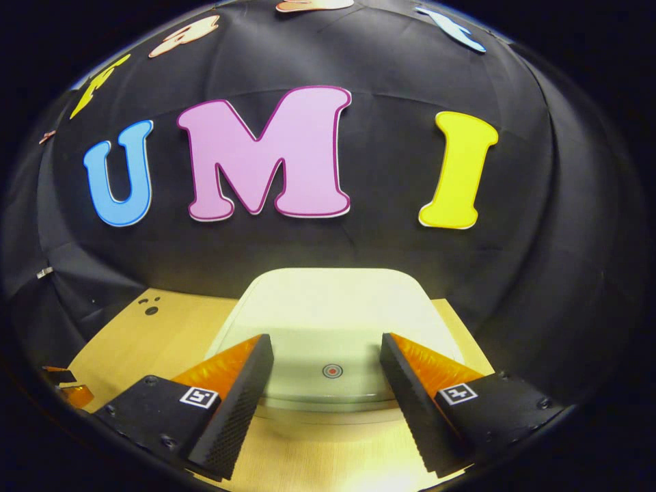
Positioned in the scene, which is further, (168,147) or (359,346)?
(168,147)

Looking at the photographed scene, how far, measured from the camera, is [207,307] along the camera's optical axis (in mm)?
609

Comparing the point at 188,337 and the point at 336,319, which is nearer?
the point at 336,319

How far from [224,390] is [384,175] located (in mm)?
422

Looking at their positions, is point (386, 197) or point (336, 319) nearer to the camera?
point (336, 319)

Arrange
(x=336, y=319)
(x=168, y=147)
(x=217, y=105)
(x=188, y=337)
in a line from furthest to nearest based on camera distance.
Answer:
1. (x=188, y=337)
2. (x=168, y=147)
3. (x=217, y=105)
4. (x=336, y=319)

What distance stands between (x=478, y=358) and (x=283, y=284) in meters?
0.520

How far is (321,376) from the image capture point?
132mm

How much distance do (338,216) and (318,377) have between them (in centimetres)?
35.5

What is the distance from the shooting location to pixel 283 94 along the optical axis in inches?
11.96

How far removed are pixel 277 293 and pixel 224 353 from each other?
131 mm

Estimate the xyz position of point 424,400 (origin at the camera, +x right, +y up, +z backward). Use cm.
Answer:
(4.3, -7.5, -6.4)

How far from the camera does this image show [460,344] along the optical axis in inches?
17.35

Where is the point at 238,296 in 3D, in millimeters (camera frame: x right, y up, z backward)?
(-278, -178, -622)

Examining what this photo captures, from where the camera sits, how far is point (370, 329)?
18.2 cm

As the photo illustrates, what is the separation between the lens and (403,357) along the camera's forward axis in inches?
4.35

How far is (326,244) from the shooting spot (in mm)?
478

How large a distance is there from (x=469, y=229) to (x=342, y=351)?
461mm

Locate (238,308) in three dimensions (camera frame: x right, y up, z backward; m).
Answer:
(-0.093, -0.074, -0.207)

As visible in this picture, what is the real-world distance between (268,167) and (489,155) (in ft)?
1.537

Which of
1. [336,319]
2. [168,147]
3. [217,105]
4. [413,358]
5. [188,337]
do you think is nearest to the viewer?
[413,358]

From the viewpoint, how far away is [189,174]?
0.381m

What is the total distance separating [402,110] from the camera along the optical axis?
1.034 feet
